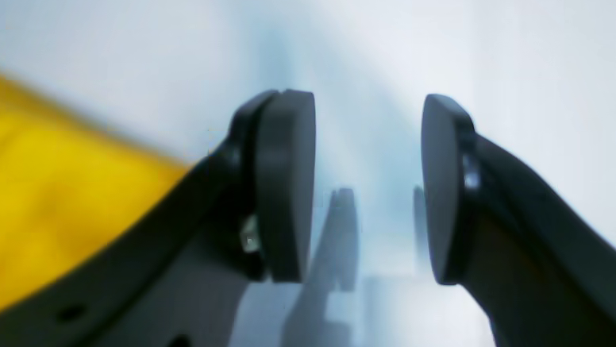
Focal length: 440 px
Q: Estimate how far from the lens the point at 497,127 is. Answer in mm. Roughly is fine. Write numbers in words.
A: Two hundred ten millimetres
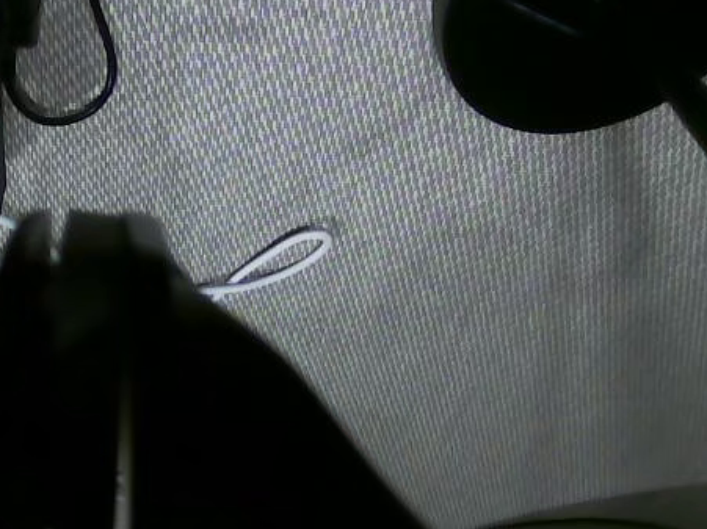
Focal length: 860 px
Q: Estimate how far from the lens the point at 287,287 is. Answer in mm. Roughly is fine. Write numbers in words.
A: Seven hundred eighty-eight millimetres
